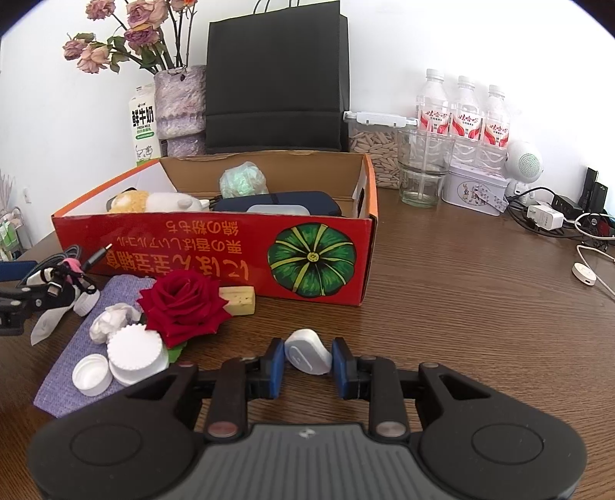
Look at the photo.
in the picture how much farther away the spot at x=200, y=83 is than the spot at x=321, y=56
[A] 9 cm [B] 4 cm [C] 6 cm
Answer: A
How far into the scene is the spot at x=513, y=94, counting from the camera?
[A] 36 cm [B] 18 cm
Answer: A
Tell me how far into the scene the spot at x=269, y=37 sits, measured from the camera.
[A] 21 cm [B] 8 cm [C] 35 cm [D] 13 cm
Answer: C
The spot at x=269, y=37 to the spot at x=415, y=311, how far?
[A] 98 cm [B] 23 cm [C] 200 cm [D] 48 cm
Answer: D
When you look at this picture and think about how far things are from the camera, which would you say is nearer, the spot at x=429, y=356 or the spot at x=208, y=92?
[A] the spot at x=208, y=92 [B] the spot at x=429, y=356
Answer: B
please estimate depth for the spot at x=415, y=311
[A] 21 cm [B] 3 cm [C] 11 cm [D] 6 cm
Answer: A
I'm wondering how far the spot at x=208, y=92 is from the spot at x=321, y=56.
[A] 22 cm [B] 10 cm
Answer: A
